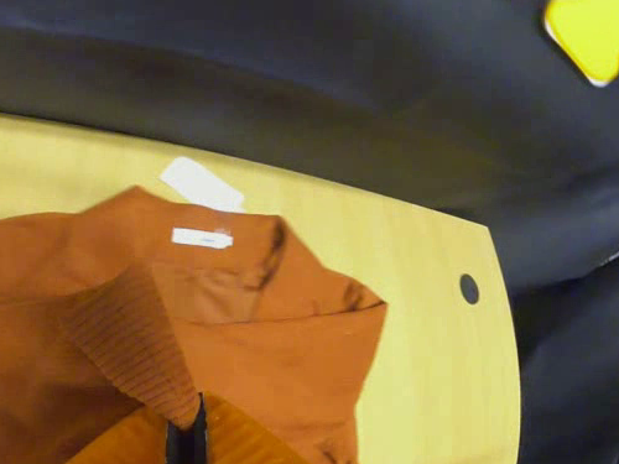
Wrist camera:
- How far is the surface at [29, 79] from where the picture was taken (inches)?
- approximately 8.8 in
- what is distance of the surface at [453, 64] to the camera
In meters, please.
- approximately 0.287 m
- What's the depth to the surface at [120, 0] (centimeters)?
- approximately 18.4 cm
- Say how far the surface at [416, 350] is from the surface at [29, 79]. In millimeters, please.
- approximately 464 mm
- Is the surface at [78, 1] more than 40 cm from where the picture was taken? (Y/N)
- N
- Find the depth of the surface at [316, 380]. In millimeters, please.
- approximately 299 mm
